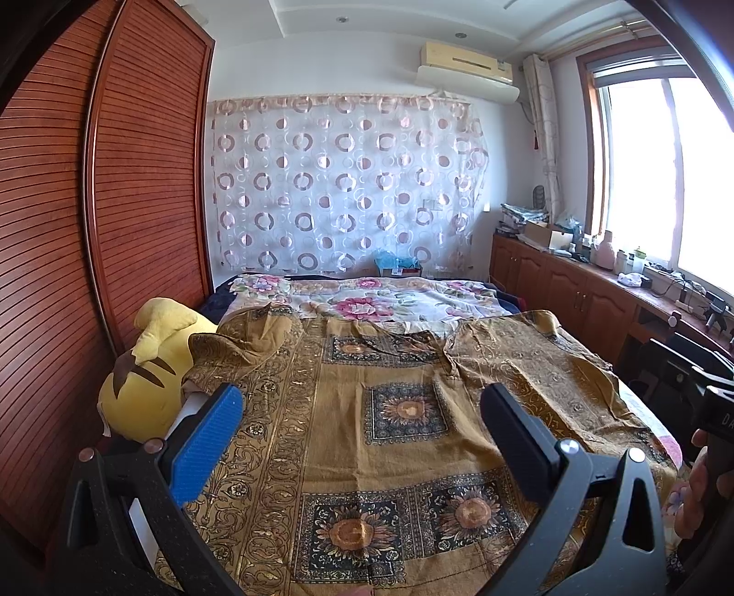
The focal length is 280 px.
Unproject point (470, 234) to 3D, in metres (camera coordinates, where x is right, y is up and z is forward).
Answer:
(0.955, 0.630, 2.254)

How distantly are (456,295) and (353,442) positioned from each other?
1294 millimetres

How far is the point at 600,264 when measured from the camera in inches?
52.39

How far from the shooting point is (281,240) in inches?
86.73

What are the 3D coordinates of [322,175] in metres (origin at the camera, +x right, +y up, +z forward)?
(-0.287, 1.028, 2.031)

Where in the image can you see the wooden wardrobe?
(92, 229)

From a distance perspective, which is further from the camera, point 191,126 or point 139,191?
point 191,126

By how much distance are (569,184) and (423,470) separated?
2432 mm

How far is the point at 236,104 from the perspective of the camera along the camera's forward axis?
1735 mm

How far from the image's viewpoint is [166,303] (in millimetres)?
568

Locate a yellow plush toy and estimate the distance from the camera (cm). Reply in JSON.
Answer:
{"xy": [147, 380], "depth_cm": 44.4}

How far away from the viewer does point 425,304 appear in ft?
4.330

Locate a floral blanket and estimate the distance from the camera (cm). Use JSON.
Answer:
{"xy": [367, 298], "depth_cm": 136.9}

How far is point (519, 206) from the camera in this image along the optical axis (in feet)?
7.119

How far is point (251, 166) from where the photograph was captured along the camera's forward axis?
1.955 metres

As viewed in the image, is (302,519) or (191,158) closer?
(302,519)

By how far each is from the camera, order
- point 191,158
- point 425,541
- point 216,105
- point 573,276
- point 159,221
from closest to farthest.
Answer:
1. point 425,541
2. point 159,221
3. point 191,158
4. point 573,276
5. point 216,105

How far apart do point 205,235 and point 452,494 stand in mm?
1490

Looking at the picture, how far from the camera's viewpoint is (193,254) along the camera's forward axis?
46.27 inches

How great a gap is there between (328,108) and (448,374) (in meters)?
2.222
